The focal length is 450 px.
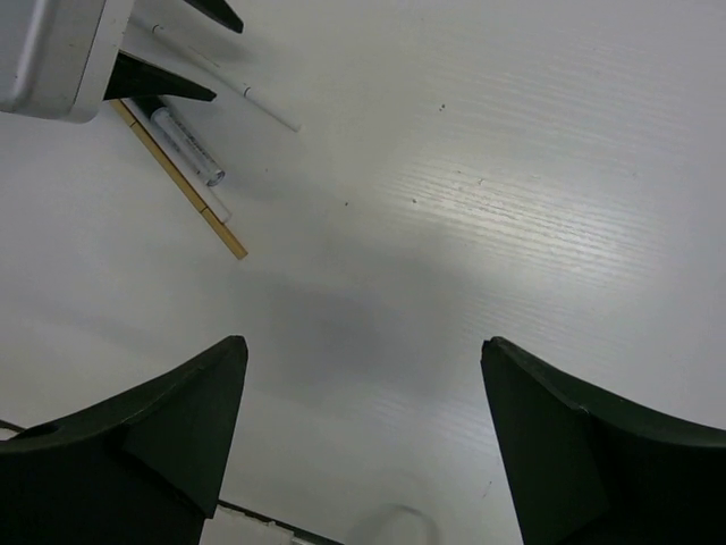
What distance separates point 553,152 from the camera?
260mm

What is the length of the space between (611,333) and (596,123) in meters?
0.124

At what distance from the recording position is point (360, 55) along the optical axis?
26.9cm

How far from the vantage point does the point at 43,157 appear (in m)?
0.305

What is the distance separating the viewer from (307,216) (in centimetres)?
28.4

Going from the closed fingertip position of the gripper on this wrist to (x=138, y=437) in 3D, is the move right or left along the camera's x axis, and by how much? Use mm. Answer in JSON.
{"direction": "left", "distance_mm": 39}

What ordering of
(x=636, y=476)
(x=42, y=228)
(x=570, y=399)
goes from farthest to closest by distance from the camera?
(x=42, y=228)
(x=570, y=399)
(x=636, y=476)

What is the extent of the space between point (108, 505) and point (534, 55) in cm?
28.3

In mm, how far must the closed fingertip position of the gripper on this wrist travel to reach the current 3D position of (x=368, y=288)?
136

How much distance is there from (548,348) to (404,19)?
216 millimetres

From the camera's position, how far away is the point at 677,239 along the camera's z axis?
256 mm

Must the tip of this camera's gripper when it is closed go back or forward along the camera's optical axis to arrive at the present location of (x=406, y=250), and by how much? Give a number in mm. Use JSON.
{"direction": "forward", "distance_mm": 129}

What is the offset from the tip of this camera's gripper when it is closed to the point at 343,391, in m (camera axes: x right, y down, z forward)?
(-0.016, 0.053, 0.145)

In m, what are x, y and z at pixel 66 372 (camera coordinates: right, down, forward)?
(-0.221, 0.069, 0.320)

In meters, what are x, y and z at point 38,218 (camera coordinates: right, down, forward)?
(-0.234, -0.042, 0.310)

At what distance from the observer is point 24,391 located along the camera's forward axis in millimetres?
327

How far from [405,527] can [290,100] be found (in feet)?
0.947

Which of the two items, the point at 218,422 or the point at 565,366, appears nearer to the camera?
the point at 218,422

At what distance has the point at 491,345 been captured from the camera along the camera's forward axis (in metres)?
0.139

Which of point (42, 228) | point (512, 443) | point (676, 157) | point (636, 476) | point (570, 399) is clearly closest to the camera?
point (636, 476)

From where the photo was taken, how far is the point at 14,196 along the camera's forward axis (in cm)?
31.1

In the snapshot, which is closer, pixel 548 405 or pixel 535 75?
pixel 548 405

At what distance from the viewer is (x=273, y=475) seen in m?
0.307

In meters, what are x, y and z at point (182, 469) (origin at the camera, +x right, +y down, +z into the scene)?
(-0.041, 0.042, 0.097)

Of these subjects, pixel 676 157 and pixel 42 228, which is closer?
pixel 676 157

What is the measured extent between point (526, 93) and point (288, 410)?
0.815 feet

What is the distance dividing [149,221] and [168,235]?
0.016 metres
